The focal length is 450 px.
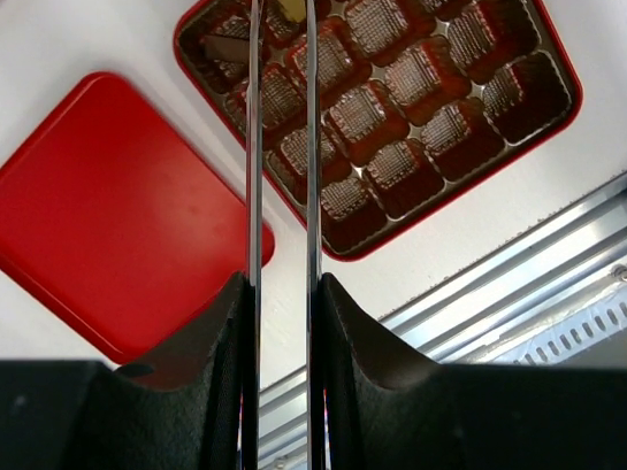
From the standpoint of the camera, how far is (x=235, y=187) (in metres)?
0.338

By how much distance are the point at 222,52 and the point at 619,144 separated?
11.48 inches

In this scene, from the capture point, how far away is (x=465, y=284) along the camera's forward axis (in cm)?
37.9

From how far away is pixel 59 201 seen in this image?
33.8 centimetres

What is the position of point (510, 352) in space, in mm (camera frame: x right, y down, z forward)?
(173, 104, 406)

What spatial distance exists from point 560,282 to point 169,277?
12.72 inches

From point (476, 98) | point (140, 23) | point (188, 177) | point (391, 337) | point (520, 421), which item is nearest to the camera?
point (520, 421)

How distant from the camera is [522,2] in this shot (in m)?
0.251

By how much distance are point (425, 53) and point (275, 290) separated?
20.9 cm

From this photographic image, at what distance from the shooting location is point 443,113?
30.1 cm

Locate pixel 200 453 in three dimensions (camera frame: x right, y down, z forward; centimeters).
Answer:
(-1.5, 3.0, 6.1)

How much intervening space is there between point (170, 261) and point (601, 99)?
34.2 cm

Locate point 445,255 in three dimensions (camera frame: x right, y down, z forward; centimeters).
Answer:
(10.6, 1.7, 36.8)

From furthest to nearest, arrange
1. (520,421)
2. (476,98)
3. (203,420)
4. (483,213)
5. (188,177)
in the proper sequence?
1. (483,213)
2. (188,177)
3. (476,98)
4. (203,420)
5. (520,421)

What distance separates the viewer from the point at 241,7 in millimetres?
257

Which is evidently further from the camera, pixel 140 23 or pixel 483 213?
pixel 483 213

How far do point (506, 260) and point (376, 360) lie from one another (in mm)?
327

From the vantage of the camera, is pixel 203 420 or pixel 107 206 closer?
pixel 203 420

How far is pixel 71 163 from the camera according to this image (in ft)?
1.070

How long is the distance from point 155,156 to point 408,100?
18.4 cm

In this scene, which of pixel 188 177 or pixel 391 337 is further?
pixel 188 177

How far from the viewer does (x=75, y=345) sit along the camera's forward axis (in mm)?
390

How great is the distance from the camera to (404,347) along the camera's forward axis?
8.6 cm
